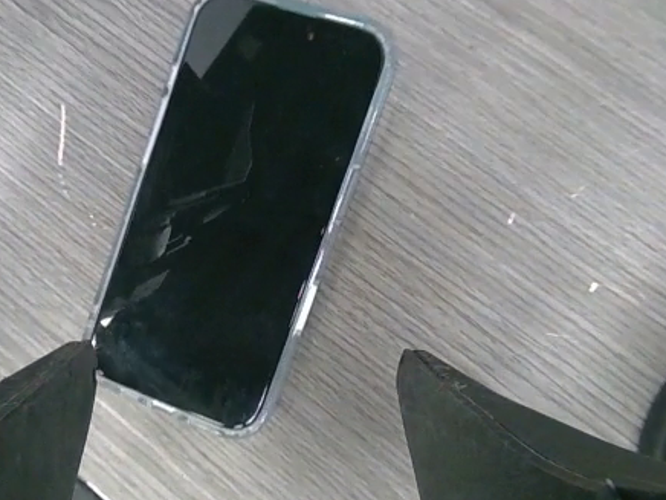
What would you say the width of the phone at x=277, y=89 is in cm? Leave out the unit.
7.4

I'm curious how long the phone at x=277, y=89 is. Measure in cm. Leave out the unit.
15.2

